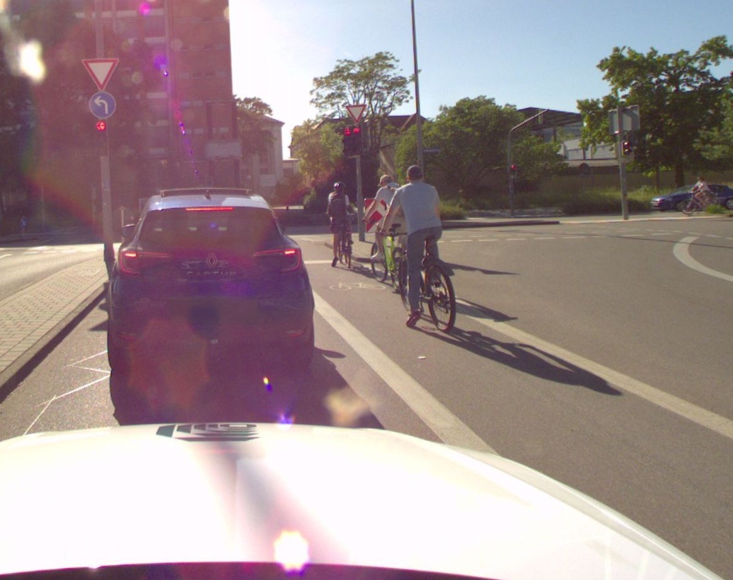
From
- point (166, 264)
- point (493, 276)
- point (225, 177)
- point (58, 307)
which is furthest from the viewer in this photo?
point (225, 177)

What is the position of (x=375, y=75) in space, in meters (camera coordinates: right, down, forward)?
(0.79, -22.95, 66.88)

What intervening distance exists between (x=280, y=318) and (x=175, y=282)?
0.89m

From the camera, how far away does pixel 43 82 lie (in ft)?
142

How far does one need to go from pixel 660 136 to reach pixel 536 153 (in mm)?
8088

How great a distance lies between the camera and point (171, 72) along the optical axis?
238ft

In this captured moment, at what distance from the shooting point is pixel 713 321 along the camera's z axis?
8.33 meters

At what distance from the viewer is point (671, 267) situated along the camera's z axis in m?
13.0

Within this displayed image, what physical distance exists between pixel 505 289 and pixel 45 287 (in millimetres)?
7070

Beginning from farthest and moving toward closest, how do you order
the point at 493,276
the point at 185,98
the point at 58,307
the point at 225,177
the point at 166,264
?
the point at 185,98 → the point at 225,177 → the point at 493,276 → the point at 58,307 → the point at 166,264

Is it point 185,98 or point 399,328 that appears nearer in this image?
point 399,328

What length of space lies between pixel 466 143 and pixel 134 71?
28902mm

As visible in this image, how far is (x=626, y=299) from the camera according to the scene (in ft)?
31.7

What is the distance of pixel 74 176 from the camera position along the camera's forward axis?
149 feet

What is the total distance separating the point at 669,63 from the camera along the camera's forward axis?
5184cm

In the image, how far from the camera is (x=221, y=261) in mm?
4848

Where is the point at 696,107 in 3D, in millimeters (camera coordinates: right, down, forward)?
(21920, -12967, 49045)

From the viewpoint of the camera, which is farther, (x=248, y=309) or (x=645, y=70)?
(x=645, y=70)

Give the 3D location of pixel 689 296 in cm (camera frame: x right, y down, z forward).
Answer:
(420, -2, 1007)

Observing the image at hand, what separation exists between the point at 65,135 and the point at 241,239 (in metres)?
47.5

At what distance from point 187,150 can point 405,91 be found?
2761 centimetres

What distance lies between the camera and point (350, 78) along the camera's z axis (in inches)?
2818

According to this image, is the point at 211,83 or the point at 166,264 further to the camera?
the point at 211,83
